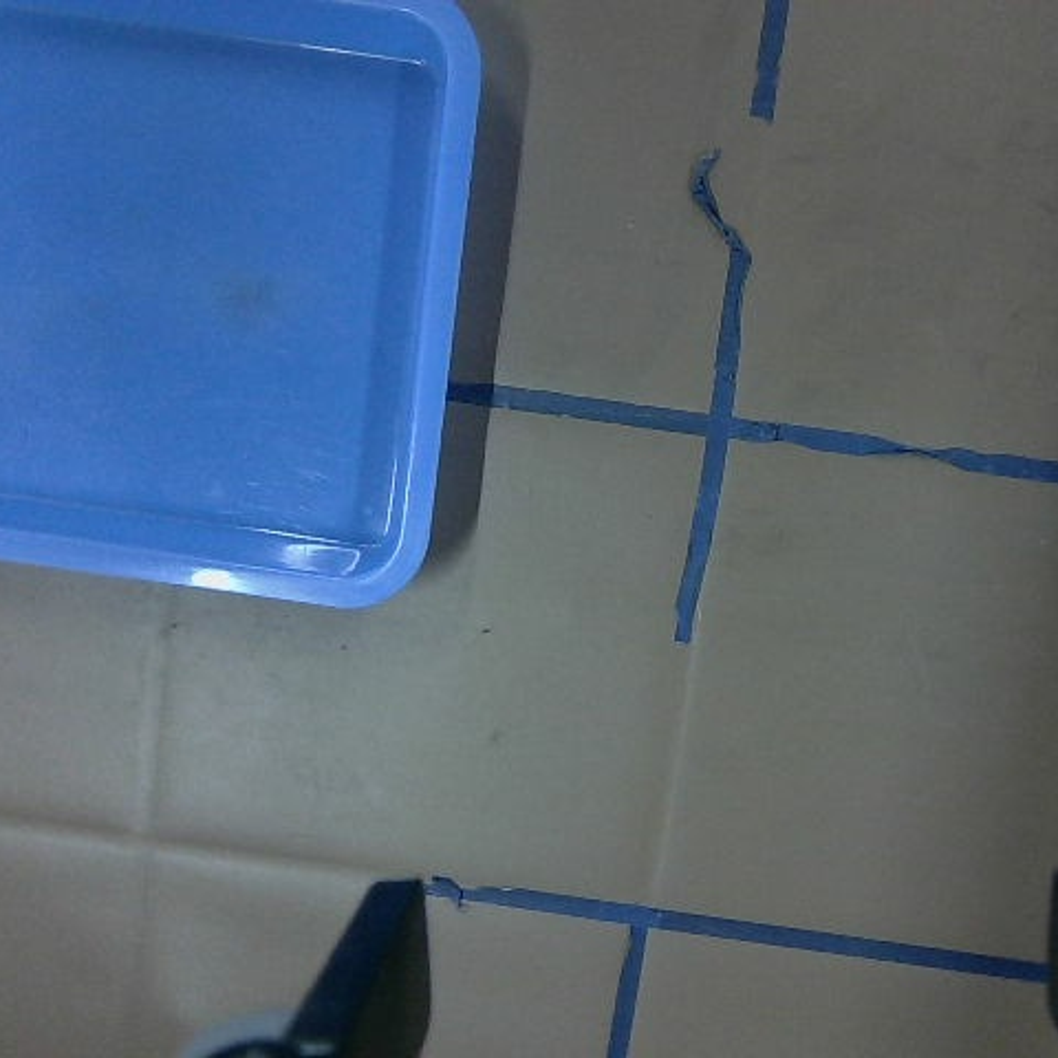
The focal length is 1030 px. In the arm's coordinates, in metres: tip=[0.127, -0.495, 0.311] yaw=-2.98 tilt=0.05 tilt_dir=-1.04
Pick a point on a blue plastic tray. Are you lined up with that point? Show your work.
Blue plastic tray: at (208, 192)
Where the gripper would land: (696, 606)
Offset right in the image ≈ -0.215 m
Offset up in the image ≈ 0.192 m
Image right, in the arm's axes = (cos(yaw), sin(yaw)) = (cos(-2.98), sin(-2.98)) = (-0.987, -0.161)
Image up, in the arm's axes = (-sin(yaw), cos(yaw)) = (0.161, -0.987)
Move = offset right × image right + offset up × image up = -0.215 × (-0.987, -0.161) + 0.192 × (0.161, -0.987) = (0.243, -0.155) m
Target = tip + move = (0.127, -0.495) + (0.243, -0.155) = (0.370, -0.650) m
Distance to move = √(0.243² + (-0.155)²) = 0.288 m
Lined up (within 0.02 m)? 0.288 ≥ 0.02, so no
